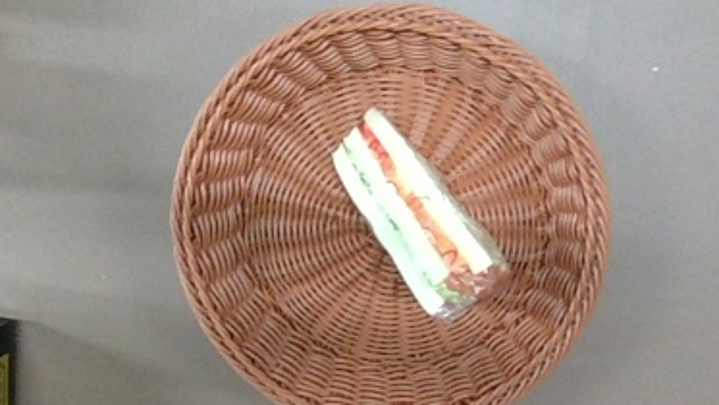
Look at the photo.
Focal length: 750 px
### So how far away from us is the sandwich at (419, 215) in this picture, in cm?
45.3

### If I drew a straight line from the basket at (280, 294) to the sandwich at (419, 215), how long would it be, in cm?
15.4

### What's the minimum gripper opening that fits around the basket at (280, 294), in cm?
28.9

